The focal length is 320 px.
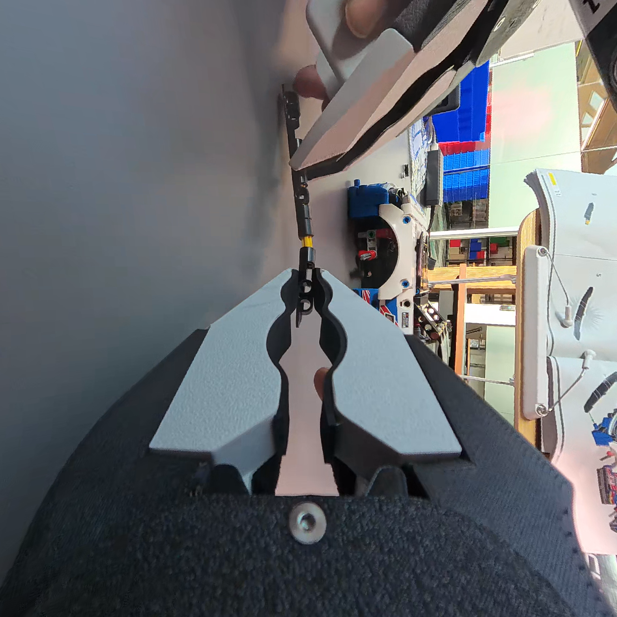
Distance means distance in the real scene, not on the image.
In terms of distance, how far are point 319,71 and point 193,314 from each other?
14.3 cm

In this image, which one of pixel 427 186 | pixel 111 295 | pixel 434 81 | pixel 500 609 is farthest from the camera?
pixel 427 186

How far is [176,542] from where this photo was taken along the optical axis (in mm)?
48

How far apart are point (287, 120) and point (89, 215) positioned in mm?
111

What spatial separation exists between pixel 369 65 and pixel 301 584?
0.520ft

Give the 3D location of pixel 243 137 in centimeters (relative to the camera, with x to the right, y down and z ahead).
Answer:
(-2.8, -7.5, 13.6)

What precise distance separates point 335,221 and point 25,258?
0.186m

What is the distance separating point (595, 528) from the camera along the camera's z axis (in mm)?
403

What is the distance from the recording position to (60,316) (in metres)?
0.079

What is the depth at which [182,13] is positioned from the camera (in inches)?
4.14

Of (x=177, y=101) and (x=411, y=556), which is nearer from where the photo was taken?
(x=411, y=556)

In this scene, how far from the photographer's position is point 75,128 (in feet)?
0.258

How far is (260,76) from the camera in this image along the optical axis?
0.144 metres

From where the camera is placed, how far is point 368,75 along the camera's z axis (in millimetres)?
125

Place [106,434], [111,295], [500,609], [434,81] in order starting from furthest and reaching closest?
[434,81] > [111,295] > [106,434] > [500,609]

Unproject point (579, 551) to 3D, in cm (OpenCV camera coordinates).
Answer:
(4.2, 3.8, 5.1)

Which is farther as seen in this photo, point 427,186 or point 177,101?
point 427,186

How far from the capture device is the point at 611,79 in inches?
5.87

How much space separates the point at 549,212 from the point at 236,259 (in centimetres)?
43.7

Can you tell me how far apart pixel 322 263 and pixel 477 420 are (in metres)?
0.154

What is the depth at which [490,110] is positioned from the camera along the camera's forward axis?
13.926 ft

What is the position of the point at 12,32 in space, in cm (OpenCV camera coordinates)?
(-6.4, -6.0, 6.7)

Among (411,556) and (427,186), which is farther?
(427,186)
